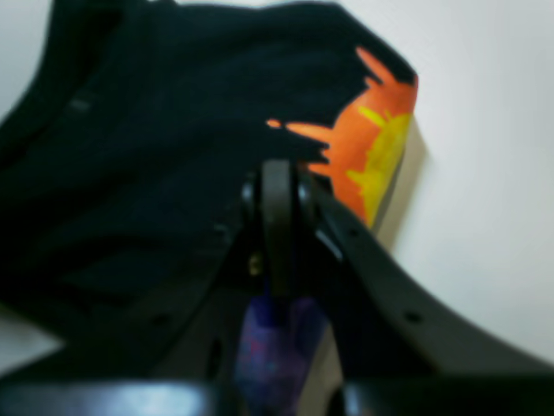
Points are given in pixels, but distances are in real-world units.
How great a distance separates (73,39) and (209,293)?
0.896ft

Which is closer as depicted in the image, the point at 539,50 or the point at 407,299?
the point at 407,299

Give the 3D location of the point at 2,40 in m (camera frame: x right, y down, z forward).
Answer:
(-0.235, -0.143, 0.276)

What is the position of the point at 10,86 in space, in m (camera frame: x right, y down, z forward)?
(-0.209, -0.096, 0.254)

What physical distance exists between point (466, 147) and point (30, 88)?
0.300 meters

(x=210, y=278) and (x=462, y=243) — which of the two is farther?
(x=462, y=243)

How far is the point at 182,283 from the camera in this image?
0.068 meters

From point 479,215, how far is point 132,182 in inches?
7.43

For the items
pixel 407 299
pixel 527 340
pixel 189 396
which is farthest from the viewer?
pixel 527 340

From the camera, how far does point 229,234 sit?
85 mm

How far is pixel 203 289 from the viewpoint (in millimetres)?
65

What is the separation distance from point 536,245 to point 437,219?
45 mm

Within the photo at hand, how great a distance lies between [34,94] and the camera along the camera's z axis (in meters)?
0.235

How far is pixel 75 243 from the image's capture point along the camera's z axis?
179 mm

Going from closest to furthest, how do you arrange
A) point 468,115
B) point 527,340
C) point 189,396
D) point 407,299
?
1. point 189,396
2. point 407,299
3. point 527,340
4. point 468,115

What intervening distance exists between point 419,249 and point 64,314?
0.608ft

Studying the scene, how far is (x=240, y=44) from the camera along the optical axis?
20.3 centimetres

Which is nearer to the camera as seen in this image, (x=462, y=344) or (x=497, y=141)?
(x=462, y=344)

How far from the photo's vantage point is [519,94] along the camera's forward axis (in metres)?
0.168

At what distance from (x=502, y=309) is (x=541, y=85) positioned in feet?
0.410

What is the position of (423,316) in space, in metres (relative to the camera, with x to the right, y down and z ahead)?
(0.027, 0.020, 0.056)

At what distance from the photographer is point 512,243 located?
0.145 metres

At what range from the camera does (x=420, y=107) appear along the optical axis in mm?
177
